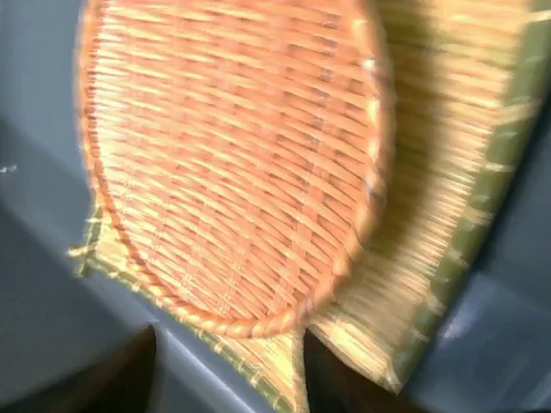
Which way is the orange-brown woven disc from the fingertips, left or right, and how far, in metres? Use a full sentence.
Answer:
Lining my fingers up with the orange-brown woven disc takes a sideways move of 0.001 m right.
If the end effector travels 0.04 m straight along where it's pointed, does it stop short of the orange-brown woven disc? Return a boolean.
Answer:
True
